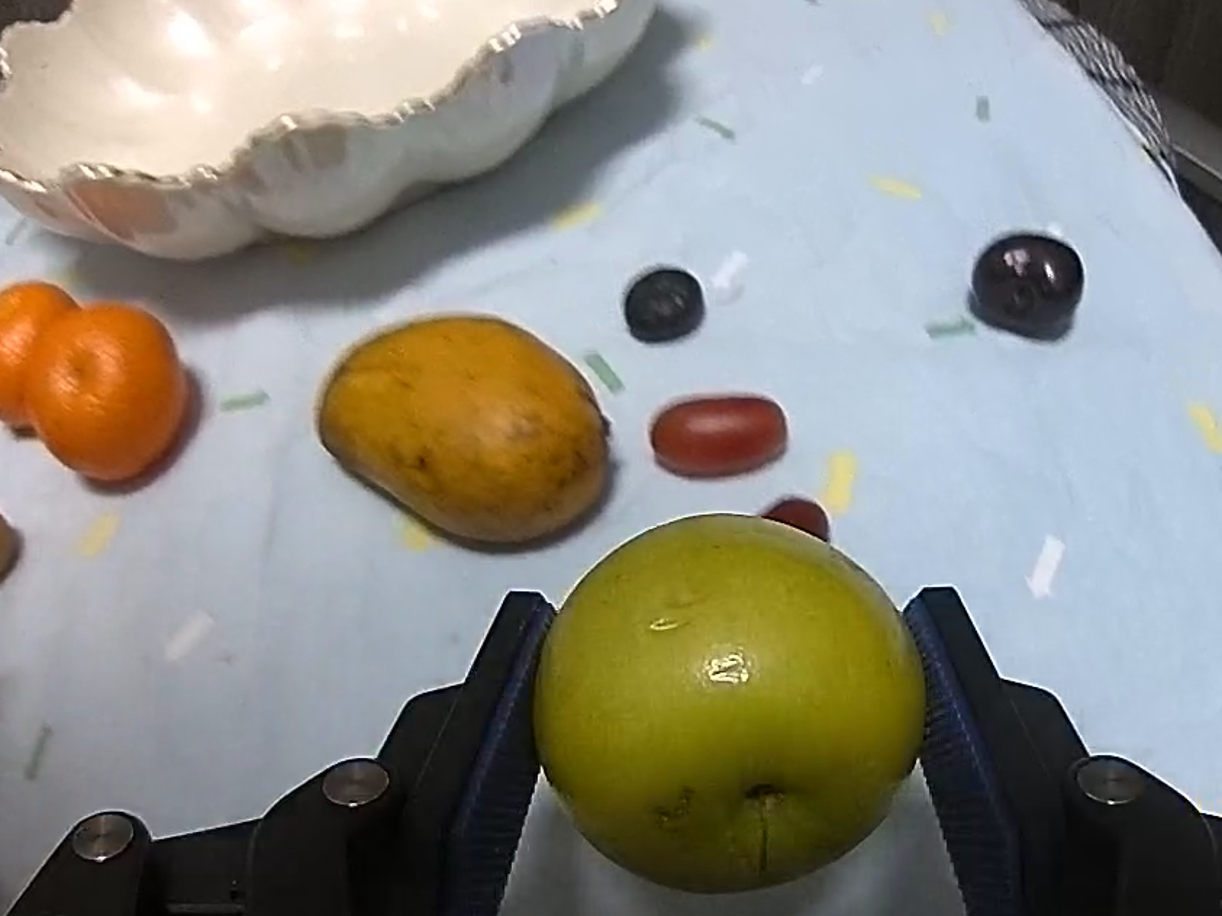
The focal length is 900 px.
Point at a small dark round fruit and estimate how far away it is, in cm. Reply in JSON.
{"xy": [1024, 277], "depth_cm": 21.6}
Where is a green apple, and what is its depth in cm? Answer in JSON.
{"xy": [726, 683], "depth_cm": 8.8}
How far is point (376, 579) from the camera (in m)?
0.184
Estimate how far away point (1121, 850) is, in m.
0.063
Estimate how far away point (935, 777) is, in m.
0.094
